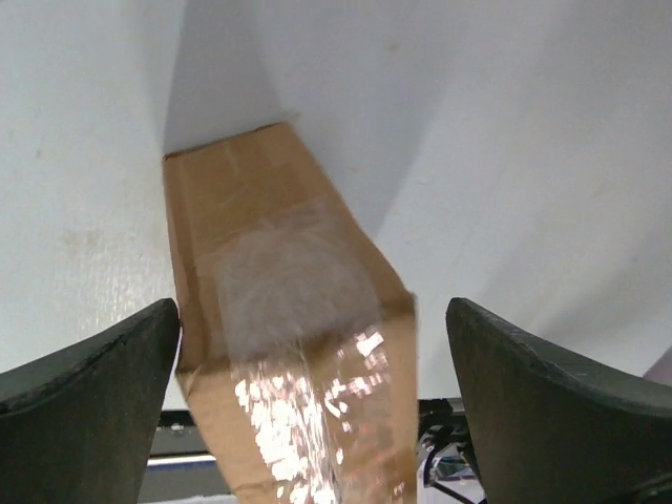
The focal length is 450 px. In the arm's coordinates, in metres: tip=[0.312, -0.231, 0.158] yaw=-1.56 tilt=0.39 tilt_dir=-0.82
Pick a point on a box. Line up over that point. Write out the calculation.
Box: at (296, 357)
Where the gripper would land: (312, 306)
Error right in the image: about -0.010 m
Error up in the image: about -0.006 m
Image right, in the arm's axes = (cos(yaw), sin(yaw)) = (cos(-1.56), sin(-1.56)) = (0.011, -1.000)
Image up, in the arm's axes = (-sin(yaw), cos(yaw)) = (1.000, 0.011)
Move = error right * image right + error up * image up = -0.010 * (0.011, -1.000) + (-0.006) * (1.000, 0.011) = (-0.006, 0.010) m
New position = tip + move = (0.312, -0.231) + (-0.006, 0.010) = (0.306, -0.221) m
Distance to move = sqrt((-0.006)^2 + 0.010^2) = 0.012 m
Lined up already (within 0.02 m)? 0.012 < 0.02, so yes
